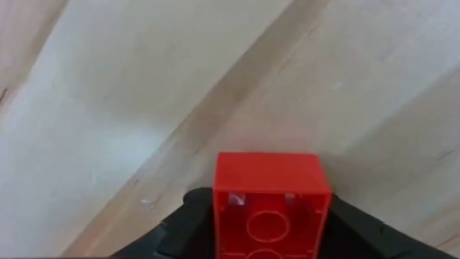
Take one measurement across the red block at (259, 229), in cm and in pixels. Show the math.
True span: about 3.2 cm
Opposite edges: (215, 229), (322, 229)
Span in pixels = 322 - 215 = 107 px
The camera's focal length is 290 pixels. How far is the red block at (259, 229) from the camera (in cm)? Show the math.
Depth = focal length * true span / span in pixels = 290 * 3.2 / 107 = 8.7 cm
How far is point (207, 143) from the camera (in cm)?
9.5
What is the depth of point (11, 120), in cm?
9.3
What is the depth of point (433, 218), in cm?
10.8
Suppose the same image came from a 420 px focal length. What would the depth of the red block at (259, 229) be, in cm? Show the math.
Depth = focal length * true span / span in pixels = 420 * 3.2 / 107 = 12.6 cm
